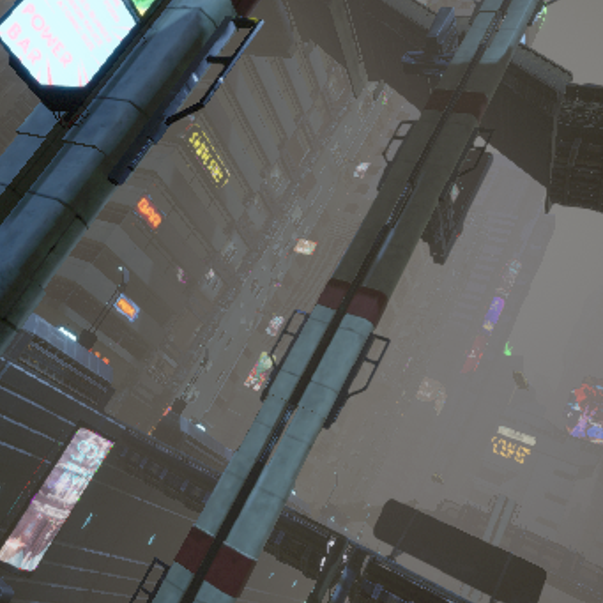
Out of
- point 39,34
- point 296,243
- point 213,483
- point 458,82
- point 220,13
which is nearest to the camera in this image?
point 39,34

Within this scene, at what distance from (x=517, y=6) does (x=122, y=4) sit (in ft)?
65.0

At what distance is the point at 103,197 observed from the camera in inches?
333

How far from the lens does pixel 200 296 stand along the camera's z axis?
5058cm

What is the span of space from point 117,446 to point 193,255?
18720mm

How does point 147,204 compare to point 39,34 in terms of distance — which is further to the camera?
point 147,204

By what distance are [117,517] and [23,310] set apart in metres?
25.0

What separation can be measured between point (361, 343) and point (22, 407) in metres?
14.4

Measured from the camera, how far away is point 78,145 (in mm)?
8503

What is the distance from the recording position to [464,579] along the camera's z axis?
24390 millimetres

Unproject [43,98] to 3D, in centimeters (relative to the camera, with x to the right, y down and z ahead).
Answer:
(-354, -275, 812)

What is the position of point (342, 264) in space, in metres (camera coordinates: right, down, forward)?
(1.40, -1.20, 19.48)

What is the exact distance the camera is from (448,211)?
977 inches

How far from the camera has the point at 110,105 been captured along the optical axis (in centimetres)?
869

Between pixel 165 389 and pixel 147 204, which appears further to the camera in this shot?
pixel 165 389

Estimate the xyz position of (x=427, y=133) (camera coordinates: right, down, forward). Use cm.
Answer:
(465, -612, 2138)

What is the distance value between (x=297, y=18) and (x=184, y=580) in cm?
3435

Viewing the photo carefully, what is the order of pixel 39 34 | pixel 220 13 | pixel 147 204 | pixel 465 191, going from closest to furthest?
1. pixel 39 34
2. pixel 220 13
3. pixel 465 191
4. pixel 147 204

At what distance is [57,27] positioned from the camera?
808cm

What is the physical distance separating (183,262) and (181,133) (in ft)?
29.4

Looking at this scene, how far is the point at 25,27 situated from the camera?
25.3ft

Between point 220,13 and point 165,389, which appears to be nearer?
point 220,13

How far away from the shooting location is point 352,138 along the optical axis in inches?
2530
